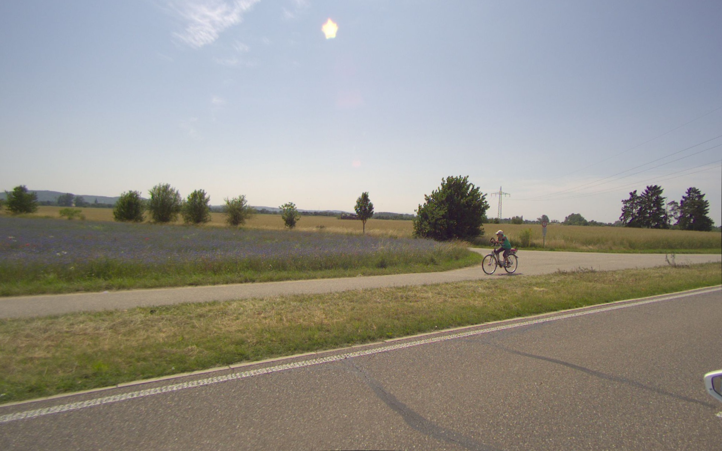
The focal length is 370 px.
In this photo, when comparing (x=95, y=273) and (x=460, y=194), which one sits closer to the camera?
(x=95, y=273)

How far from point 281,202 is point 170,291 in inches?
1546

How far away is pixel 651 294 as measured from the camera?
8745 mm

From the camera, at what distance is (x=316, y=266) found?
12793mm

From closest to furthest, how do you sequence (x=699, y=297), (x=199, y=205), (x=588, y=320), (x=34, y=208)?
(x=588, y=320) < (x=699, y=297) < (x=199, y=205) < (x=34, y=208)

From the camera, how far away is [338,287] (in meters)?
9.36

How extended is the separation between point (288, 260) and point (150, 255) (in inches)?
161

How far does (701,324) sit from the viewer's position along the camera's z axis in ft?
19.8

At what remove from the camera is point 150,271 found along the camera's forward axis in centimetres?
1037

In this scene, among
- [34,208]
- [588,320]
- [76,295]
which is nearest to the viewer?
[588,320]

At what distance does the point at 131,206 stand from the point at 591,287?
64252 mm

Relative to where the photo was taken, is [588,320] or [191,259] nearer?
[588,320]

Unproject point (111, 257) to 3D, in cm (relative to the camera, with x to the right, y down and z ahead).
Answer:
(-683, 76, 1001)

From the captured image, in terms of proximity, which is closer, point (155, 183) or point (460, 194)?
point (460, 194)

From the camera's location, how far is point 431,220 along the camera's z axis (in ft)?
119

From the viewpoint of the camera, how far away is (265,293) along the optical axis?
307 inches

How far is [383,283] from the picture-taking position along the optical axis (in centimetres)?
918

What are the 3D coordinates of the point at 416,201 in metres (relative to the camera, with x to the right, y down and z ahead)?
(5.66, -2.75, 39.71)

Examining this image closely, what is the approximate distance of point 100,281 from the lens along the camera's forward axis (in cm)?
905

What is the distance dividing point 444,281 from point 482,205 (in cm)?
2912

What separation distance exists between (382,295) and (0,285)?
8.32 meters

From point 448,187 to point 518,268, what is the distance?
76.9ft

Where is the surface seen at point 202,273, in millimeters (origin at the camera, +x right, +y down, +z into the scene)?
(-4559, 1218, 10457)
